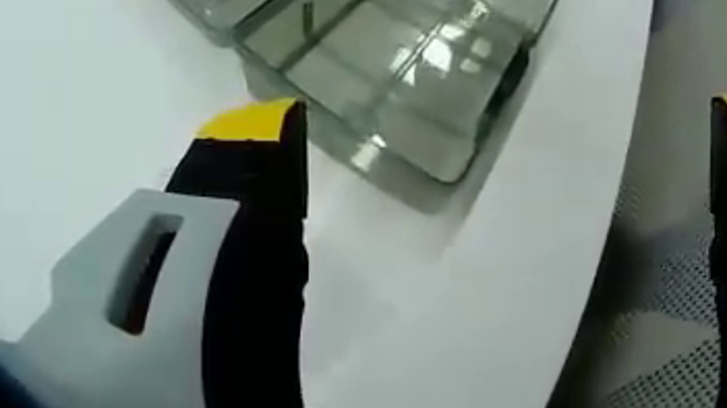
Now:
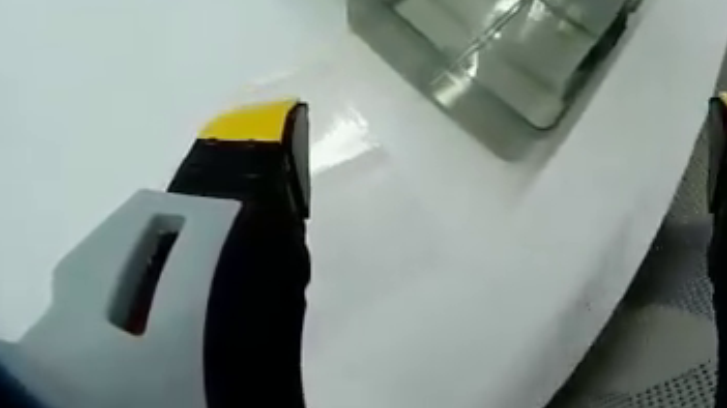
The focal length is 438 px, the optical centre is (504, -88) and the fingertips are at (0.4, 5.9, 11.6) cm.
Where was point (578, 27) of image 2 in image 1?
[484, 65]
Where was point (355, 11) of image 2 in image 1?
[253, 79]
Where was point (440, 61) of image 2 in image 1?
[339, 125]
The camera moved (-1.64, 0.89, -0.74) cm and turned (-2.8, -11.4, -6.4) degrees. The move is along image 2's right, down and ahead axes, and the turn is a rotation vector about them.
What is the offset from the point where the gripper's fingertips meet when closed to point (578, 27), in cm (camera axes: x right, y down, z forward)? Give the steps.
In image 1: (484, 65)
Lens distortion: too large to triangulate
Depth ~ 25.6 cm
Right of the camera ~ 4.5 cm
Down from the camera ~ 7.0 cm
From the fingertips = (right, down, depth) - fingertips = (4.5, 7.0, 25.6) - (0.4, 5.9, 11.6) = (4.1, 1.1, 14.0) cm
Between the fingers? no
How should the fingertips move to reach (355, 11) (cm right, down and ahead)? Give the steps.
In image 1: (253, 79)
Lens distortion: too large to triangulate
Depth ~ 20.1 cm
Right of the camera ~ -7.3 cm
Down from the camera ~ 4.8 cm
From the fingertips = (right, down, depth) - fingertips = (-7.3, 4.8, 20.1) - (0.4, 5.9, 11.6) = (-7.7, -1.1, 8.5) cm
Between the fingers? no
